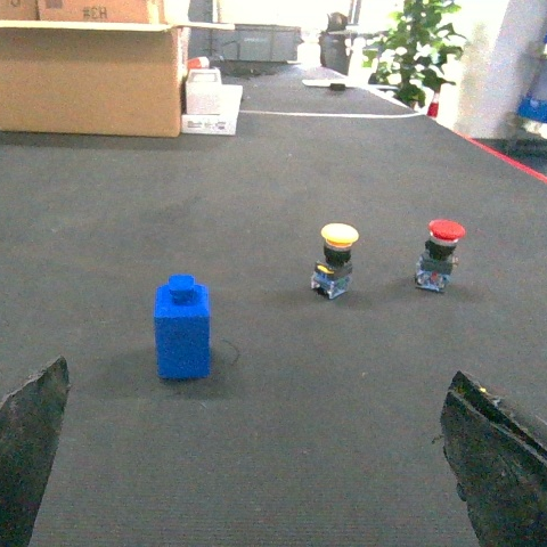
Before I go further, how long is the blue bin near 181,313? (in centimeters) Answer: 9.5 centimeters
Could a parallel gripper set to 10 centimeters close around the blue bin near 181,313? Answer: Yes
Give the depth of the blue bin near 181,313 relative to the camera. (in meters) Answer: 0.381 meters
